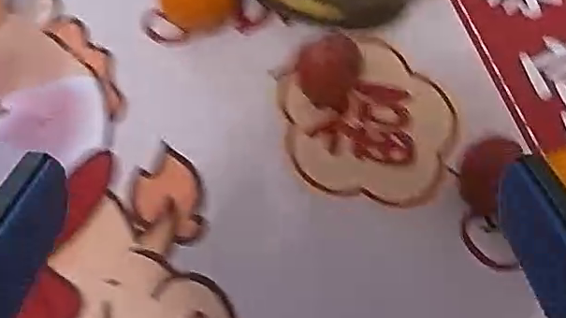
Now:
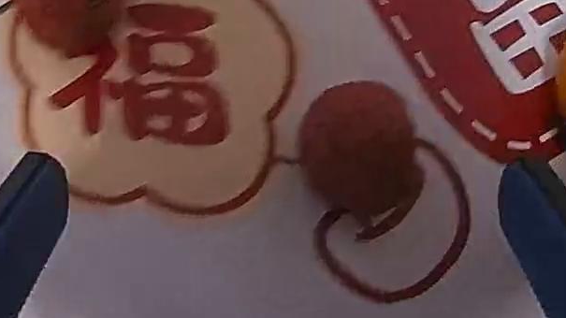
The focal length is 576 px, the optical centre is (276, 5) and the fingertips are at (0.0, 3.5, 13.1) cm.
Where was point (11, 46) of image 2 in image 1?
[282, 97]
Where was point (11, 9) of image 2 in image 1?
[288, 77]
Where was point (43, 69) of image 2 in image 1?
[303, 113]
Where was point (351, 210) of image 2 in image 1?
[483, 214]
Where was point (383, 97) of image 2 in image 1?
[509, 149]
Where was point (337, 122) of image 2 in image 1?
[480, 162]
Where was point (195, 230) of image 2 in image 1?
[390, 215]
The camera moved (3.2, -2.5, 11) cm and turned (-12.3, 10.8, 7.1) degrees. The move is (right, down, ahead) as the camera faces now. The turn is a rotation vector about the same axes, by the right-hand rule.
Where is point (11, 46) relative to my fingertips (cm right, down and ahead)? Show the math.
In image 1: (282, 97)
Lens distortion: too large to triangulate
Depth by eye ~ 15.9 cm
Right of the camera ~ -7.9 cm
Down from the camera ~ 1.2 cm
From the fingertips = (right, down, depth) - fingertips = (-7.9, 1.2, 15.9) - (0.0, 3.5, 13.1) = (-7.9, -2.3, 2.8) cm
Between the fingers? no
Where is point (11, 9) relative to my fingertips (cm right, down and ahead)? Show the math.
In image 1: (288, 77)
Lens distortion: too large to triangulate
Depth by eye ~ 16.4 cm
Right of the camera ~ -8.1 cm
Down from the camera ~ 0.1 cm
From the fingertips = (right, down, depth) - fingertips = (-8.1, 0.1, 16.4) - (0.0, 3.5, 13.1) = (-8.1, -3.4, 3.3) cm
Between the fingers? no
